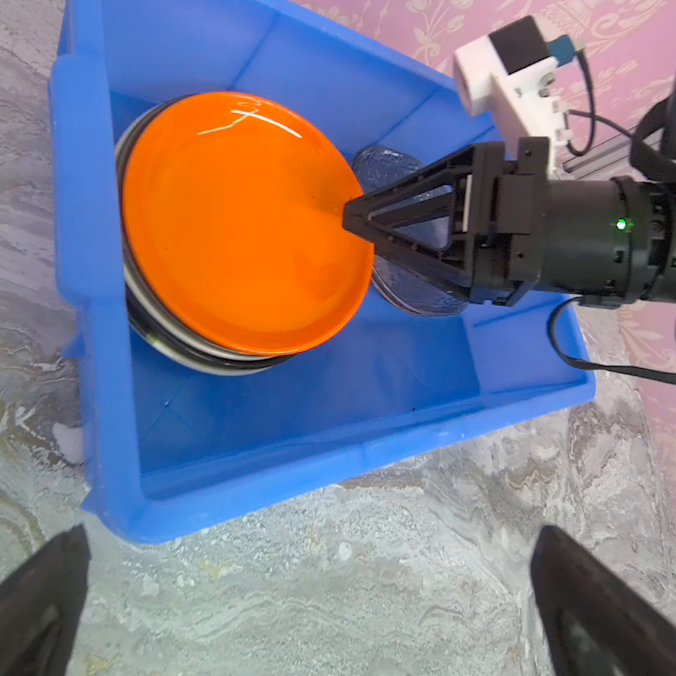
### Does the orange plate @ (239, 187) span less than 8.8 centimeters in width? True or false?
False.

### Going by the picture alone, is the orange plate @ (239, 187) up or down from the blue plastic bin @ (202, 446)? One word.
up

